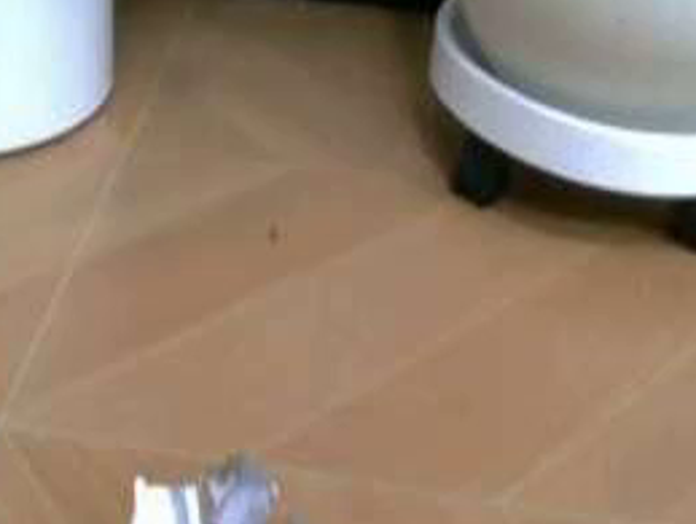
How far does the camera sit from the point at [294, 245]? The depth is 89.4 cm.
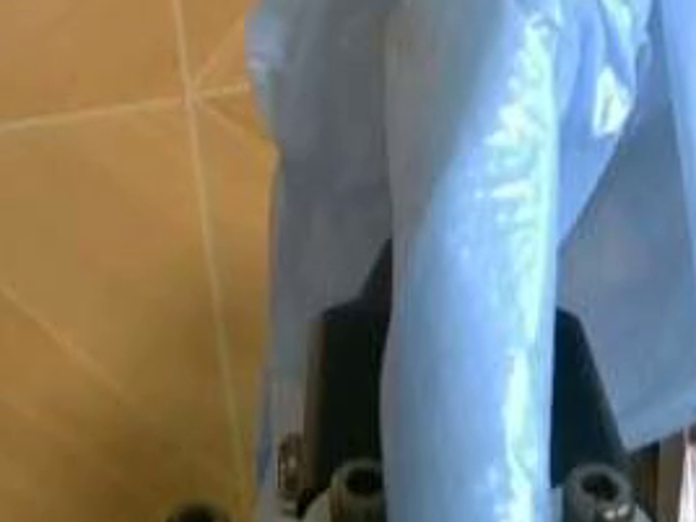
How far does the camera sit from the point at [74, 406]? The depth is 44.0 cm.
